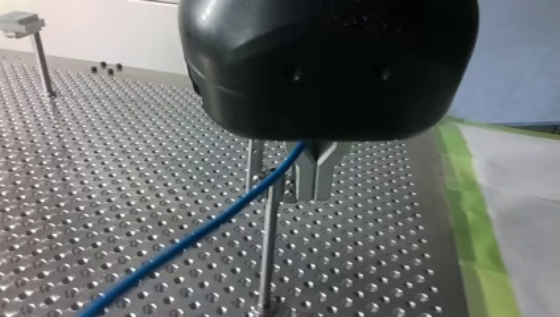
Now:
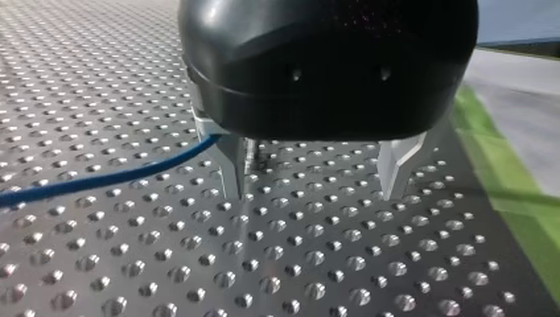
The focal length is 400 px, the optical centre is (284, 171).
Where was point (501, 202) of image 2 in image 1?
out of view
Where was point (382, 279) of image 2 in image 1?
out of view
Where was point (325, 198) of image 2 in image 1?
out of view
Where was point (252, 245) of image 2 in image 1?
out of view
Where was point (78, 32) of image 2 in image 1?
[127, 131]
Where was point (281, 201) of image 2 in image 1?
out of view
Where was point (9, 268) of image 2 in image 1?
out of view
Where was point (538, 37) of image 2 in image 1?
out of view
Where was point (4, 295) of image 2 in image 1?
out of view
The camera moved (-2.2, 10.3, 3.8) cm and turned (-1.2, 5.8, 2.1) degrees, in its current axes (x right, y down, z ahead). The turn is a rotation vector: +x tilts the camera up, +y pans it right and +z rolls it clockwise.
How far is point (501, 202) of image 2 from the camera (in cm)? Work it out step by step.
Match in image 1: out of view, so can't triangulate
Depth ≈ 25.4 cm
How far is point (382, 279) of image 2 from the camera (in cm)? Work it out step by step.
Match in image 1: out of view, so can't triangulate
Depth ≈ 18.8 cm
